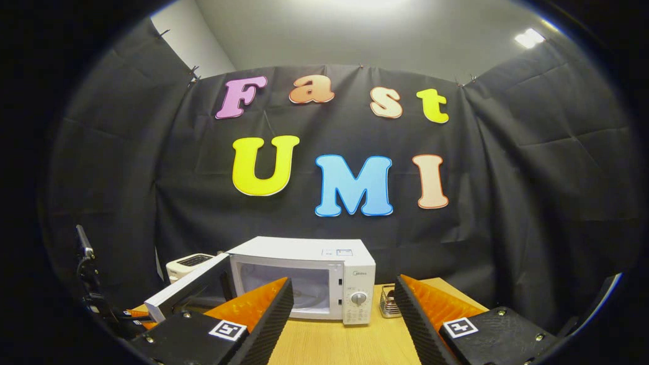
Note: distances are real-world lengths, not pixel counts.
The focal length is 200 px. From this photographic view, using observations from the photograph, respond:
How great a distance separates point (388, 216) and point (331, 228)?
10.27 inches

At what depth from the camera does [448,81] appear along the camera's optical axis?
3.225 feet

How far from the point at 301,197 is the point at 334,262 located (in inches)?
17.25

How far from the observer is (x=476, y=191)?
0.792 metres

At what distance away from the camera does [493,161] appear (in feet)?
2.446

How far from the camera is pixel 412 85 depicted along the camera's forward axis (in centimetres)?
98.0

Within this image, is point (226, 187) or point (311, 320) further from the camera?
point (226, 187)

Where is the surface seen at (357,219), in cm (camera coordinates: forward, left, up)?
(83.0, -14.2, -18.0)

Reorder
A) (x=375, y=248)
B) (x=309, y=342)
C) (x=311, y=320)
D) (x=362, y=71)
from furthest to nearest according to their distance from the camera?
(x=362, y=71), (x=375, y=248), (x=311, y=320), (x=309, y=342)

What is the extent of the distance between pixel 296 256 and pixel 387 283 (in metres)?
0.535

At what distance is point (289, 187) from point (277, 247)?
13.67 inches

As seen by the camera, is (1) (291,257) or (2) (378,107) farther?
(2) (378,107)

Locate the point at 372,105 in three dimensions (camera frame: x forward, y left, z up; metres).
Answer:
(0.945, -0.240, 0.458)

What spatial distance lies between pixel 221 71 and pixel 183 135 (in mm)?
1673

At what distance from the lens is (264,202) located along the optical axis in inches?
33.30

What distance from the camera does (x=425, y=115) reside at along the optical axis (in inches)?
36.54

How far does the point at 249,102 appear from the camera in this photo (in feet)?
3.081

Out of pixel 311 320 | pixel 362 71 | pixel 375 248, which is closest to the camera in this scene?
pixel 311 320

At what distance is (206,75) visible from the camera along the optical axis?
1.674 m

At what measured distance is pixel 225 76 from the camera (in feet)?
3.268

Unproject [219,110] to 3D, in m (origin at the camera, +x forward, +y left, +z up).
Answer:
(0.935, 0.589, 0.465)

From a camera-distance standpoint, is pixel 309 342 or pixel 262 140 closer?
pixel 309 342

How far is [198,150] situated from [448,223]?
133.1cm
